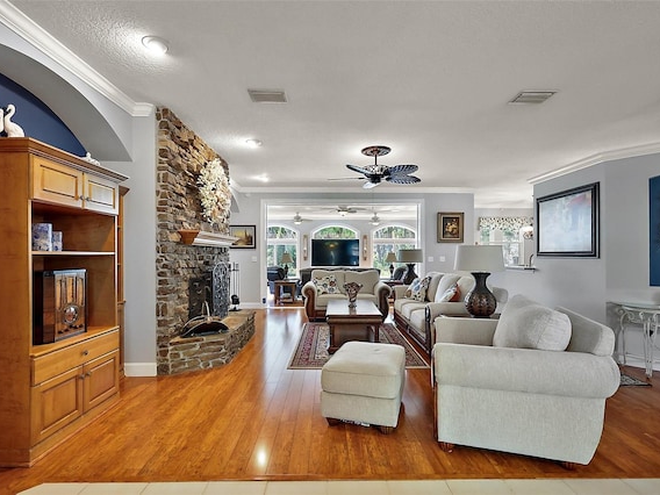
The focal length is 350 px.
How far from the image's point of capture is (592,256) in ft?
15.7

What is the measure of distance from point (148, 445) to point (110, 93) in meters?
2.99

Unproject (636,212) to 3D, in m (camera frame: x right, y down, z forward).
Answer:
(3.85, -0.44, 4.37)

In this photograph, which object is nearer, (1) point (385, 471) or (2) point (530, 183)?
(1) point (385, 471)

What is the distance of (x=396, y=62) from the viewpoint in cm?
262

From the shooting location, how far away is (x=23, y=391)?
2.15 m

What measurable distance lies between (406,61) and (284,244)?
11067mm

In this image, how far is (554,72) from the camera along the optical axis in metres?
2.76

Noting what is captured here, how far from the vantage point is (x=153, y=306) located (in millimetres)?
3639

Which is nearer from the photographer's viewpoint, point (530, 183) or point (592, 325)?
point (592, 325)

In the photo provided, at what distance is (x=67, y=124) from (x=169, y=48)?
1.54 metres

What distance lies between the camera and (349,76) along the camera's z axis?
2.83m

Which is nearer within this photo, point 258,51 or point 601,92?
point 258,51

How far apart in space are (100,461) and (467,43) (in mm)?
3650

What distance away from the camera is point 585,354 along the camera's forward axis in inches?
82.3

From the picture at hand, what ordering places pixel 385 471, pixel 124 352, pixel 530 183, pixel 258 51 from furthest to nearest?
pixel 530 183, pixel 124 352, pixel 258 51, pixel 385 471

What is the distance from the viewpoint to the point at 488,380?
2.15m

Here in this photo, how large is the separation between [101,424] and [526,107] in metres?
4.67

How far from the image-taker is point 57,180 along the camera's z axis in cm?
237

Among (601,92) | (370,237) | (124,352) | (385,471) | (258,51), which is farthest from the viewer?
(370,237)

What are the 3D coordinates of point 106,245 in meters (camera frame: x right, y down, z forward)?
(-1.90, -0.01, 2.96)

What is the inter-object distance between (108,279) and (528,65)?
3.83 metres

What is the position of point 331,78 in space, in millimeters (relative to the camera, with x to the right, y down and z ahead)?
(15, -1398, 2879)
